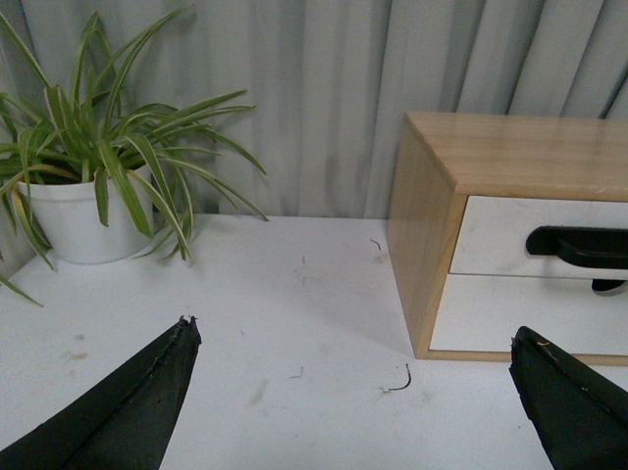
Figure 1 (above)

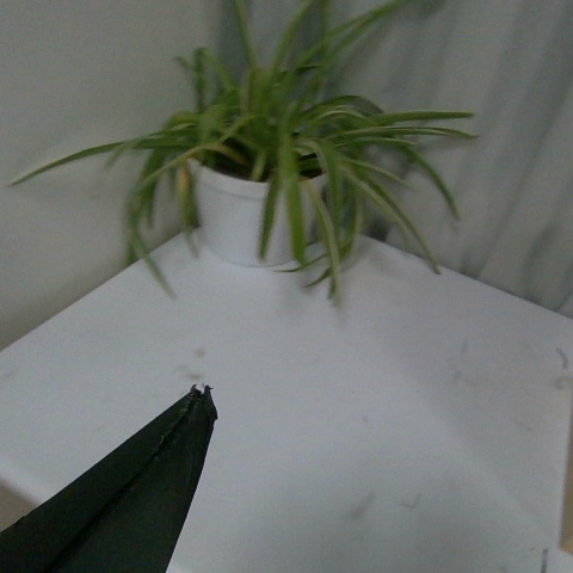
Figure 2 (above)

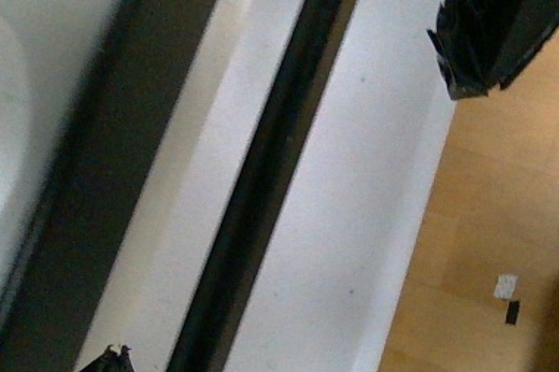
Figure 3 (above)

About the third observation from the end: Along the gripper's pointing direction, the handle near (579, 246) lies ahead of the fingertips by twenty centimetres.
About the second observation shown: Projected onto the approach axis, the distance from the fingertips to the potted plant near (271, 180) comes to thirty-seven centimetres.
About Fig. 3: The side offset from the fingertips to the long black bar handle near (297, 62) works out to one centimetre to the left.
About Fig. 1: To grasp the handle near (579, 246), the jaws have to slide right.
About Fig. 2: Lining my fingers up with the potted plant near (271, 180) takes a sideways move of nine centimetres to the left.
